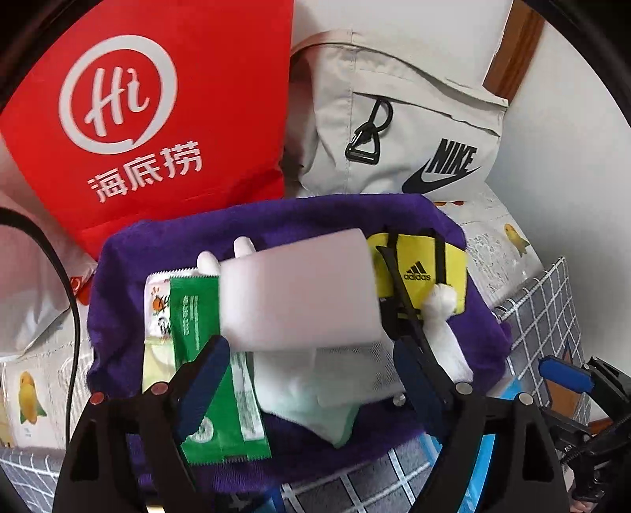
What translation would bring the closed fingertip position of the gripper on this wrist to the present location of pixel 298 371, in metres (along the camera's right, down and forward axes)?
(-0.007, 0.022, 0.001)

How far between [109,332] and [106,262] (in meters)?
0.066

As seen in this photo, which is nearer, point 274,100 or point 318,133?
point 274,100

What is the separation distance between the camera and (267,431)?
0.137 metres

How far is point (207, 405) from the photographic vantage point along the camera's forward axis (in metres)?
0.079

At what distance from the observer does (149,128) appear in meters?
0.108

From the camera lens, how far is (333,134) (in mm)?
189

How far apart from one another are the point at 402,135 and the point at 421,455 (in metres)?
0.286

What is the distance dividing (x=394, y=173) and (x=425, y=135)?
0.052m

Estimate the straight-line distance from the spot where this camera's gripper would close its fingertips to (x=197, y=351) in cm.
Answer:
7.1

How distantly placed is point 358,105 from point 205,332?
0.214m

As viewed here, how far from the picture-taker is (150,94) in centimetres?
8.9

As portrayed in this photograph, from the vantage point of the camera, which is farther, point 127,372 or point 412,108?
point 412,108

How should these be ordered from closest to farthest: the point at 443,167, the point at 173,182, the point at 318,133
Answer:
the point at 173,182
the point at 318,133
the point at 443,167

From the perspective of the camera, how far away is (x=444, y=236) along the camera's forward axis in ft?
0.687

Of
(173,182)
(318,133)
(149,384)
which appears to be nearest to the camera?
(149,384)

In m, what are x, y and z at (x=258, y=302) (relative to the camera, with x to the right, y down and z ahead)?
(-0.026, 0.014, 0.118)

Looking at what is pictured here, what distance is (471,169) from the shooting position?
0.241 m

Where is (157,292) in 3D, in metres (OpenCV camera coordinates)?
(-0.122, 0.014, 0.165)

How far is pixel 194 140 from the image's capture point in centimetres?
13.3

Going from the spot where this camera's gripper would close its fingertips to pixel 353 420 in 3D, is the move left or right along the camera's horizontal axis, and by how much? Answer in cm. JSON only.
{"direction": "right", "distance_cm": 3.0}

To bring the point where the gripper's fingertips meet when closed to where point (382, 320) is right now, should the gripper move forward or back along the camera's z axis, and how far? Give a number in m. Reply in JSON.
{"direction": "forward", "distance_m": 0.047}

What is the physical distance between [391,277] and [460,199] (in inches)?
8.80

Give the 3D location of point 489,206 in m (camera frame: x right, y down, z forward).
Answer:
(0.312, -0.118, 0.327)

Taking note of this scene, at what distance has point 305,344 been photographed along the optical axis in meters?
0.109

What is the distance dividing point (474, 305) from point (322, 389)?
16.1 cm

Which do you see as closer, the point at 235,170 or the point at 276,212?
the point at 235,170
